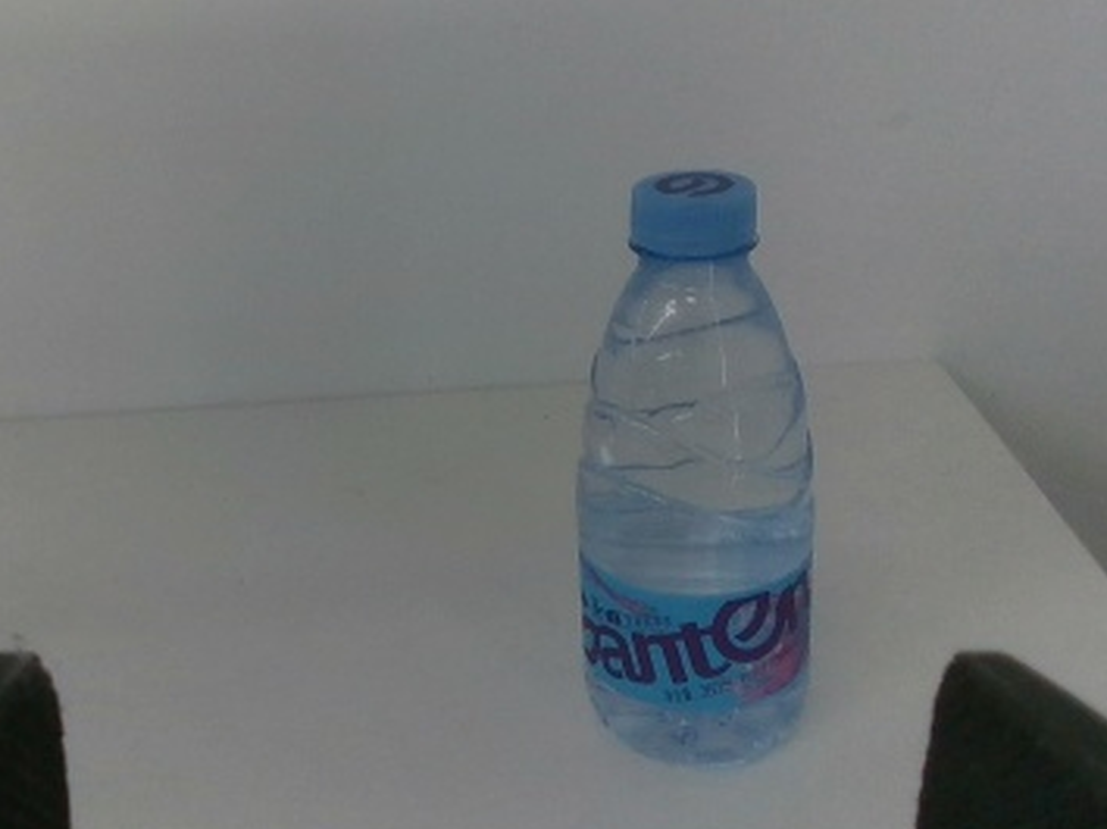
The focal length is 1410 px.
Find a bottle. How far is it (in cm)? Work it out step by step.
Position in the image: (702, 458)
Endpoints: (580, 469), (811, 469)
Apparent span = 811 - 580 = 231 px
Real span: about 6.2 cm
Depth = focal length * real span / apparent span = 1410 * 6.2 / 231 = 37.8 cm
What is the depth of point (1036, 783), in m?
0.098
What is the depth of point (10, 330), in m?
0.659
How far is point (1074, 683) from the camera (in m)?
0.434
